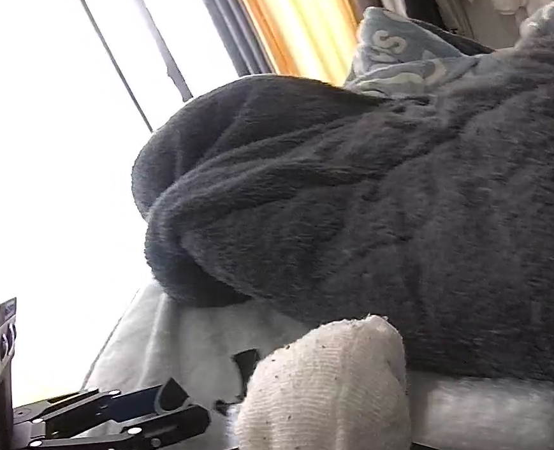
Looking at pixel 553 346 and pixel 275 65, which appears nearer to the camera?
pixel 553 346

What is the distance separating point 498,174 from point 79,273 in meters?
1.62

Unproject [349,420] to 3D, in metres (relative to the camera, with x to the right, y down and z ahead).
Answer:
(0.014, 0.038, 0.068)

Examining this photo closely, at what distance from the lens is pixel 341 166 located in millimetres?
269

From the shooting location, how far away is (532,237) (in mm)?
147

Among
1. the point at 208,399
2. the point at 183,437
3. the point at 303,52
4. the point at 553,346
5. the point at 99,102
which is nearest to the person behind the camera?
the point at 553,346

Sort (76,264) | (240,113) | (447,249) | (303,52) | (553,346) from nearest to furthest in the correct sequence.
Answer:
(553,346) → (447,249) → (240,113) → (76,264) → (303,52)

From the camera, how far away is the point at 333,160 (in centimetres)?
27.5

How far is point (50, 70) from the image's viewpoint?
1651 mm

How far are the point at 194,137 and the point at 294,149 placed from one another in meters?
0.11

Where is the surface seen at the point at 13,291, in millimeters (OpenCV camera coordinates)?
(-928, 167, 1131)

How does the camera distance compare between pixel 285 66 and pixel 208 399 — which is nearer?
pixel 208 399

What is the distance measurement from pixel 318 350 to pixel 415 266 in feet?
0.41

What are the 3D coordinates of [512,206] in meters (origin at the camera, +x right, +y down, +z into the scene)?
(0.109, -0.014, 0.162)

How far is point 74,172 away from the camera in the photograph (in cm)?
167.6

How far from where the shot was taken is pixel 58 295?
4.390ft

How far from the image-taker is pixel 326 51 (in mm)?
1779

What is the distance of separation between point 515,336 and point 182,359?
0.26 m

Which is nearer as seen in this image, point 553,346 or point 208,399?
point 553,346

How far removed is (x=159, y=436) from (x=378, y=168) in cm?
21.7

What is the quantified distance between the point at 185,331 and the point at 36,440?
0.19 m

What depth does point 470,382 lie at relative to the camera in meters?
0.15

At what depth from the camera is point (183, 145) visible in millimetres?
368
